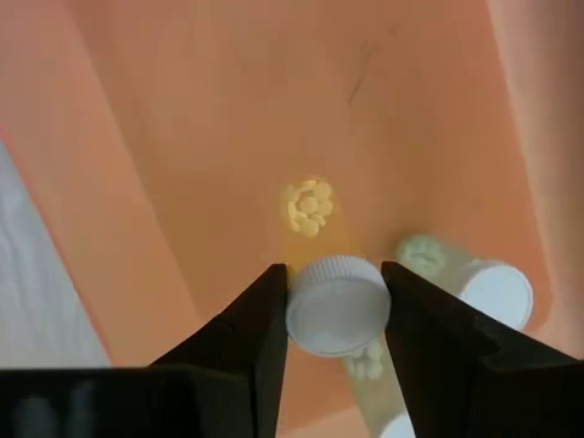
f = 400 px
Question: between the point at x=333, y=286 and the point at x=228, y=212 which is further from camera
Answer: the point at x=228, y=212

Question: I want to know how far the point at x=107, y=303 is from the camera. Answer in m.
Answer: about 0.169 meters

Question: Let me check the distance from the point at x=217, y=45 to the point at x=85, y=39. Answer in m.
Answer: about 0.048 meters

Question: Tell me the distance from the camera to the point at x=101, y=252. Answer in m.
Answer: about 0.166 meters

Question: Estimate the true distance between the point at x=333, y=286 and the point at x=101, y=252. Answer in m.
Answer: about 0.117 meters

